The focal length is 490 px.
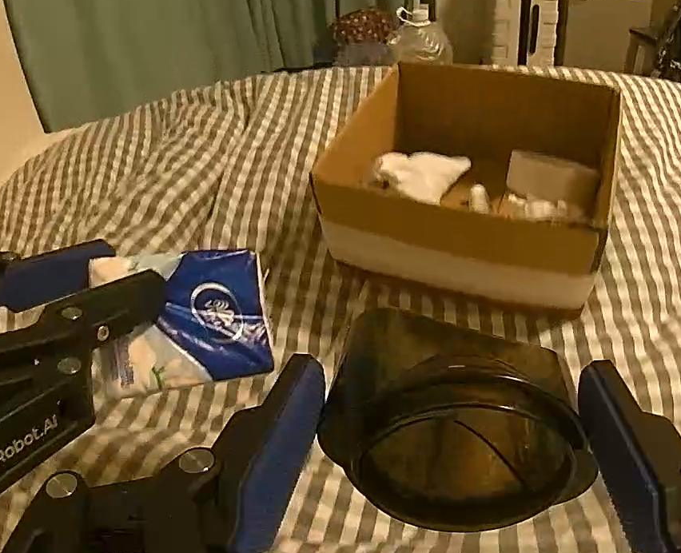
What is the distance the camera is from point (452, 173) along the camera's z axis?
0.436 m

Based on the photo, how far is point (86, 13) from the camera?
3.245 feet

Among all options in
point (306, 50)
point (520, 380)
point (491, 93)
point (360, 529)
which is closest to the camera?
point (520, 380)

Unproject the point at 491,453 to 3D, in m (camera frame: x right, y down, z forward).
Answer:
(0.030, 0.038, 0.097)

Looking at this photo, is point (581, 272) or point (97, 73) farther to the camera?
point (97, 73)

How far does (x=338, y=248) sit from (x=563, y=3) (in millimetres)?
1843

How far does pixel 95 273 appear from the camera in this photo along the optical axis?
0.557 feet

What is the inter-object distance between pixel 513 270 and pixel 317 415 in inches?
10.18

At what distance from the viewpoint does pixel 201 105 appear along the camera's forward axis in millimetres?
608

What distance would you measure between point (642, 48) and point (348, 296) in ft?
5.127

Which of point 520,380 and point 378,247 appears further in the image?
point 378,247

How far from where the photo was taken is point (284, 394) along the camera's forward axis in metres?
0.100

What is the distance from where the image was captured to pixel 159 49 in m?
1.351

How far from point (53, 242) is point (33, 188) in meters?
0.149

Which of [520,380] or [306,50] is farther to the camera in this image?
[306,50]

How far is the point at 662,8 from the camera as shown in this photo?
1.555 metres

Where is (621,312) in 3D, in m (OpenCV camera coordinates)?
(0.221, 0.032, 0.347)

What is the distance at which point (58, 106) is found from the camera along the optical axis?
959 mm

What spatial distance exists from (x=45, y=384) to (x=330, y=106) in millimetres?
539

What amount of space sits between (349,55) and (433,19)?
501mm

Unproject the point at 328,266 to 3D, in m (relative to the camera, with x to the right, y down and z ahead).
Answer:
(-0.011, -0.009, 0.446)

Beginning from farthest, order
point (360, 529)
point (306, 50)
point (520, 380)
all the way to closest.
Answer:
1. point (306, 50)
2. point (360, 529)
3. point (520, 380)

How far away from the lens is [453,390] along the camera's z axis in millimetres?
97
